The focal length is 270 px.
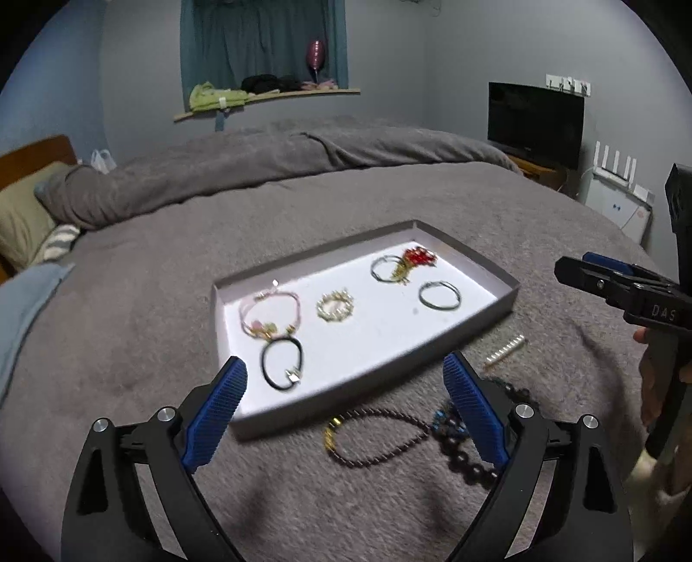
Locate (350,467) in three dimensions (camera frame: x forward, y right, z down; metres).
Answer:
(0.148, 0.003, 0.121)

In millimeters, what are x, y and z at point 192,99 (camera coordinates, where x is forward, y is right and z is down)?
(1482, -1231, -1496)

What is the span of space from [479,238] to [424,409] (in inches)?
11.85

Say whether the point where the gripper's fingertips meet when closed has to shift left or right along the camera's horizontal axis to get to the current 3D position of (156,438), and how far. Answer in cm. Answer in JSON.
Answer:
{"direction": "left", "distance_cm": 5.5}

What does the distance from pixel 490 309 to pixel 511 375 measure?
6.4 cm

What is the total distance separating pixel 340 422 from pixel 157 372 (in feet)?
0.65

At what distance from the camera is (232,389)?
92 mm

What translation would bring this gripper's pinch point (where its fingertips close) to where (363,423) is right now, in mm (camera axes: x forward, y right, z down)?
(47, 13, 67)

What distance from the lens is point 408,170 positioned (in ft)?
2.40

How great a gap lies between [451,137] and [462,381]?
999mm

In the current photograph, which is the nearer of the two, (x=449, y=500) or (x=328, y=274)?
(x=449, y=500)

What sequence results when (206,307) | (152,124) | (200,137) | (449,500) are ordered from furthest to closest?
1. (152,124)
2. (200,137)
3. (206,307)
4. (449,500)

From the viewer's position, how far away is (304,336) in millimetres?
255

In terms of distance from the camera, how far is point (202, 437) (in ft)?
0.21

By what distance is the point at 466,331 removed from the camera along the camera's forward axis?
0.21 metres

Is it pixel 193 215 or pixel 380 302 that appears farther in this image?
pixel 193 215

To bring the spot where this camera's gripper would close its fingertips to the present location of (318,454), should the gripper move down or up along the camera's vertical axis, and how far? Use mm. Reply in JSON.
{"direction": "down", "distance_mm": 82}

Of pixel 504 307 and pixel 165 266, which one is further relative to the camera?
pixel 165 266

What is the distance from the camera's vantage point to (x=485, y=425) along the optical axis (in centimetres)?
6.8

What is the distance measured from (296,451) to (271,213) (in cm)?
46.1

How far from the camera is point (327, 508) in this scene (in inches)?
4.81

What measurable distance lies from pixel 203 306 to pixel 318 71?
9.419ft

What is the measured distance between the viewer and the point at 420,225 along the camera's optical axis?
1.197 feet

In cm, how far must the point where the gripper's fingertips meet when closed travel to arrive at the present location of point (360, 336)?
12.0

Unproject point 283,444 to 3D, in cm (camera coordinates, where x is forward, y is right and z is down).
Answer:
(16.4, -4.5, 11.4)

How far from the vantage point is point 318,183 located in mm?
655

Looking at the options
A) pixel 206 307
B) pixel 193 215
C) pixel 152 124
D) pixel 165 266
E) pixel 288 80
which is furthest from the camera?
pixel 288 80
